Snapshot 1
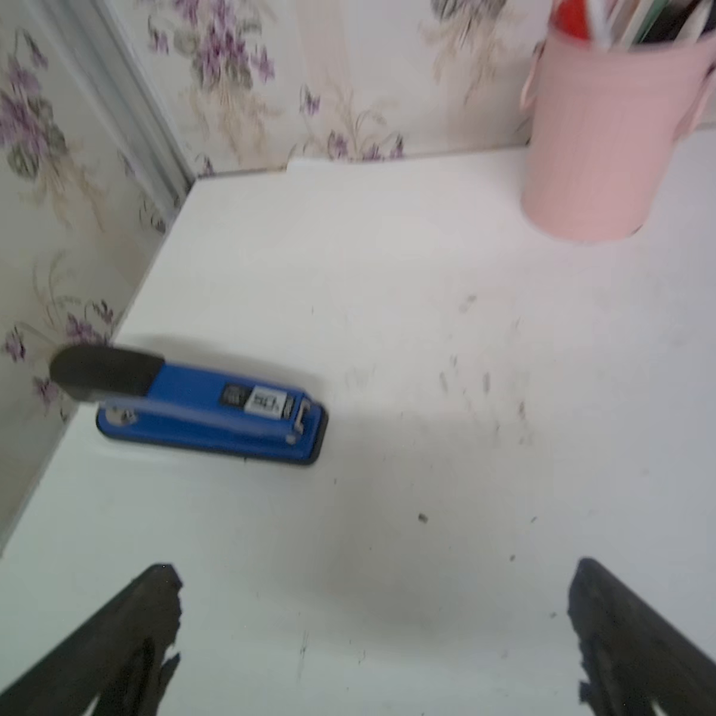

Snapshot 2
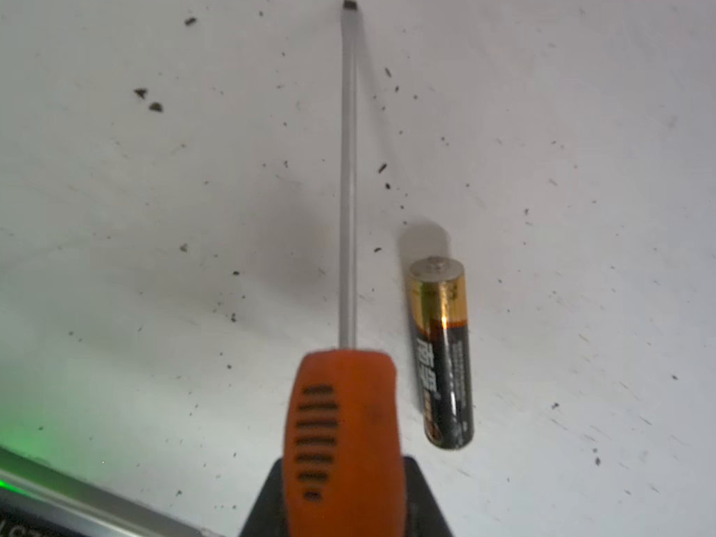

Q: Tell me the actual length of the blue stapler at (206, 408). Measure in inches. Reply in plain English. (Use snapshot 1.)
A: Judging from the image, the blue stapler at (206, 408) is about 6.1 inches long.
